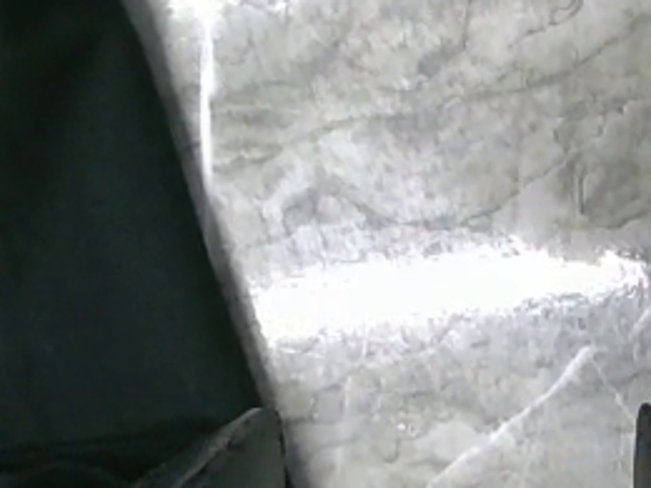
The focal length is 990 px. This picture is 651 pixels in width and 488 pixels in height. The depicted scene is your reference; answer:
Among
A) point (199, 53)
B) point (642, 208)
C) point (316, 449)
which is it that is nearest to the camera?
point (642, 208)

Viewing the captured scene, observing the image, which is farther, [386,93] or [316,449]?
[316,449]

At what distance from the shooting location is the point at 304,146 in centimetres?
19.7

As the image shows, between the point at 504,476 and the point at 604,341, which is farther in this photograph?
the point at 504,476

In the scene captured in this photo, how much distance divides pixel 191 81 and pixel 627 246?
0.300ft

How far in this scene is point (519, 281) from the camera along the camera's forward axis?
0.609 feet

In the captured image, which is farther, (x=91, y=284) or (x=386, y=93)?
(x=91, y=284)

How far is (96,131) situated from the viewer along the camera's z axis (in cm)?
20.5

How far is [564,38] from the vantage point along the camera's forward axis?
16.7 centimetres

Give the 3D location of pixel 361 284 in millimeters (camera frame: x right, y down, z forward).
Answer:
(8, 8, 202)

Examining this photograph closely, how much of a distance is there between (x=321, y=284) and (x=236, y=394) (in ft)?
0.11

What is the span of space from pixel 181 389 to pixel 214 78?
0.07 metres

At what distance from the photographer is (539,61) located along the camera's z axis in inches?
6.70

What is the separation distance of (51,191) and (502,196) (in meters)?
0.09

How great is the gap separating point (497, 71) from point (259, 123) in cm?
5.1

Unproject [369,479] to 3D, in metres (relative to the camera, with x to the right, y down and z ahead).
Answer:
(0.010, 0.052, 0.218)

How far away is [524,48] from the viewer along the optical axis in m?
0.17

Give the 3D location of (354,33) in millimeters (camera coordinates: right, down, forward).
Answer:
(6, -38, 184)

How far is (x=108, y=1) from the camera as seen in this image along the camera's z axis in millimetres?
201

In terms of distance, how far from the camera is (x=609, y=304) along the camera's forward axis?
0.18m

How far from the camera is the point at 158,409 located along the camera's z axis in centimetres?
22.3

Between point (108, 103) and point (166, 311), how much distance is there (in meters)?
0.04

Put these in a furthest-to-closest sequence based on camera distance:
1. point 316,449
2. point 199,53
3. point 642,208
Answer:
point 316,449 → point 199,53 → point 642,208
